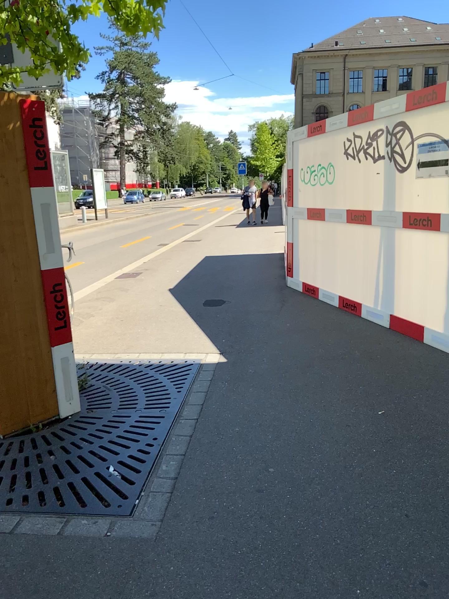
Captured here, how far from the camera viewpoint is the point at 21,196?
292cm

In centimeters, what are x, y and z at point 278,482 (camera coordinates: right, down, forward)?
(26, 90, 244)

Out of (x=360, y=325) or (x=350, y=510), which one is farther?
(x=360, y=325)

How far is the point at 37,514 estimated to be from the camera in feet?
7.57

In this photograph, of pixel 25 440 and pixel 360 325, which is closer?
pixel 25 440

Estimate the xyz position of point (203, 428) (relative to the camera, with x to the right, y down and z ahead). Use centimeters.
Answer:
(-13, 80, 305)

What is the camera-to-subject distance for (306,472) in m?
2.50

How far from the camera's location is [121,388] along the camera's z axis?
12.4 ft

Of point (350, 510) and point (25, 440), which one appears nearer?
point (350, 510)

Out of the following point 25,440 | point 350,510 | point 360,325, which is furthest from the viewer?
point 360,325

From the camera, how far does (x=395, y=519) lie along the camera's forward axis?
213 cm

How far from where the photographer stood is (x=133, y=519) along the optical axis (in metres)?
2.22

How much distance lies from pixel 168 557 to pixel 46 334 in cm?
172

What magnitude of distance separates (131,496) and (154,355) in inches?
81.3

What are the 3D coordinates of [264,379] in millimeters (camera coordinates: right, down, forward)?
(294, 616, 3777)

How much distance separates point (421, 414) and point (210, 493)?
1462 mm

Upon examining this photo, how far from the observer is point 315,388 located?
3539mm

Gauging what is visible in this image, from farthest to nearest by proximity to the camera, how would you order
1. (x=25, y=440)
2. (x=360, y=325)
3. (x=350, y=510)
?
(x=360, y=325) > (x=25, y=440) > (x=350, y=510)

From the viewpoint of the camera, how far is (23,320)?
3.05 metres

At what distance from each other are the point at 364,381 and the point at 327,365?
0.41m

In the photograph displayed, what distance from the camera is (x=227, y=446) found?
2801mm

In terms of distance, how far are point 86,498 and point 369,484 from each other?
4.48 feet

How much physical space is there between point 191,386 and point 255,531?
173cm
